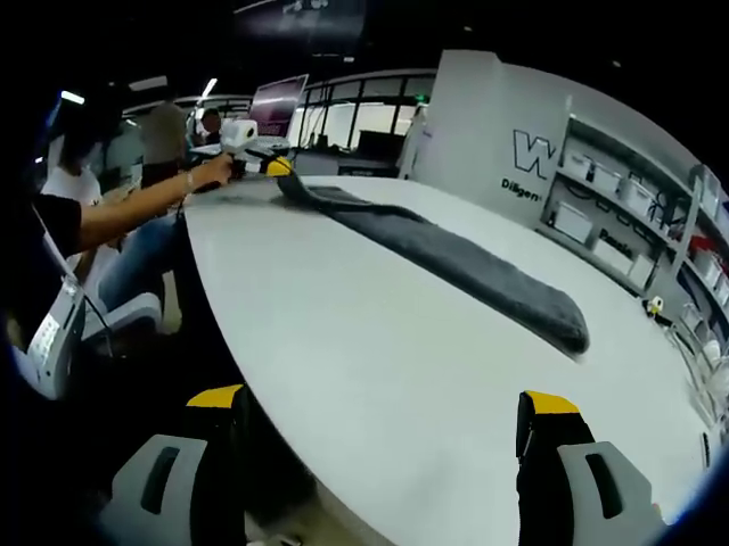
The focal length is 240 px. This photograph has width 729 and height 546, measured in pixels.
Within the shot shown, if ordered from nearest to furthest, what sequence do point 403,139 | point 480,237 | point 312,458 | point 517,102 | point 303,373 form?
1. point 312,458
2. point 303,373
3. point 480,237
4. point 517,102
5. point 403,139

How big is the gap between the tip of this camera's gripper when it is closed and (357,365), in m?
0.060

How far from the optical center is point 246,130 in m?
0.370

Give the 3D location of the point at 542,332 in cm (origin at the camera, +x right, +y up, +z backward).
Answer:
(21.9, -6.5, -26.0)

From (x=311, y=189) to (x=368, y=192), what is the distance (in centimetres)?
20.8

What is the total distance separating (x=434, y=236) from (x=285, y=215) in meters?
0.286

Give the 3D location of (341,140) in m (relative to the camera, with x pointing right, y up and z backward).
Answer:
(-0.756, 2.997, -4.368)

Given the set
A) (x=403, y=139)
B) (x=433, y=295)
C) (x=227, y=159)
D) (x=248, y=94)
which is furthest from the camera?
(x=248, y=94)

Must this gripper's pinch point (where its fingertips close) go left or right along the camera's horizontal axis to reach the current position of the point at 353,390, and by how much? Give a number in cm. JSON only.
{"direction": "left", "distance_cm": 2.8}

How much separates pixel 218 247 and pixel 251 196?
307 millimetres

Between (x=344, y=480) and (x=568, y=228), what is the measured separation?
98.24 inches

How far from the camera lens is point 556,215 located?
1764mm

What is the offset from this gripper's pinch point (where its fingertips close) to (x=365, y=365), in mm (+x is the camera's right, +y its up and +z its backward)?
(-21, -9, -54)

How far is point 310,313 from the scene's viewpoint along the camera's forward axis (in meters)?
0.220

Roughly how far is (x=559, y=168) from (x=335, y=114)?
462.8 cm

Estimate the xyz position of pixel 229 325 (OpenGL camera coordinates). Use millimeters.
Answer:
(-130, -37, -181)

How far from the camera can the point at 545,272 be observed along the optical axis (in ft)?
1.577

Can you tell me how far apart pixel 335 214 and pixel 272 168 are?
173mm

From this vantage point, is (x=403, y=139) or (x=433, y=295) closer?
(x=433, y=295)

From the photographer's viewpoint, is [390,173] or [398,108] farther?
[398,108]

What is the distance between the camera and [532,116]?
1.785 meters

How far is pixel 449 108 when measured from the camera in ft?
7.468

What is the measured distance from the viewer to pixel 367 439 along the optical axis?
129 millimetres

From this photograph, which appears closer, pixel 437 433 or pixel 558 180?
pixel 437 433

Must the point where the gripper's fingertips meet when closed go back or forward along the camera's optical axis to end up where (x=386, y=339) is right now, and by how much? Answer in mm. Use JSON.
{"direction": "forward", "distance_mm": 84}

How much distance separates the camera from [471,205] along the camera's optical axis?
104.7 cm

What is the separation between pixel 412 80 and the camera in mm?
2969
